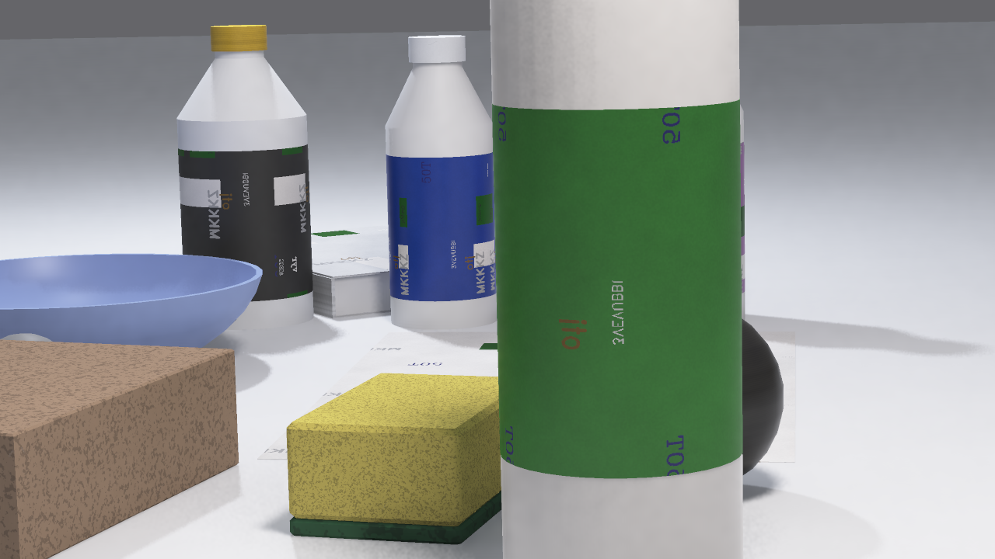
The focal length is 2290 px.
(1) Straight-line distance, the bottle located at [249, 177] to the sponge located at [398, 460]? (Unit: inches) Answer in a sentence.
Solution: The distance separating the bottle located at [249, 177] and the sponge located at [398, 460] is roughly 18.1 inches.
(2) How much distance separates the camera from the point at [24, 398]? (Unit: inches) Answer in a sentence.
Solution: From the lens, the point at [24, 398] is about 31.3 inches away.
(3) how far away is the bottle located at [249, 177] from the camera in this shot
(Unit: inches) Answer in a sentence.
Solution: The distance between the lens and the bottle located at [249, 177] is 47.3 inches.
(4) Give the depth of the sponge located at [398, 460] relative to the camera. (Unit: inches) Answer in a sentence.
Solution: The depth of the sponge located at [398, 460] is 30.2 inches.
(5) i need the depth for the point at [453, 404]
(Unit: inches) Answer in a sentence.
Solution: The camera's distance to the point at [453, 404] comes out to 31.5 inches.
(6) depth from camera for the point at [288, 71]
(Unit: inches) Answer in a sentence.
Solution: In this image, the depth of the point at [288, 71] is roughly 150.4 inches.
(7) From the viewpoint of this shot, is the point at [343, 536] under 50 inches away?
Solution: Yes.
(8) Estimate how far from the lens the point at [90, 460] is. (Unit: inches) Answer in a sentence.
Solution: The image puts the point at [90, 460] at a depth of 30.9 inches.
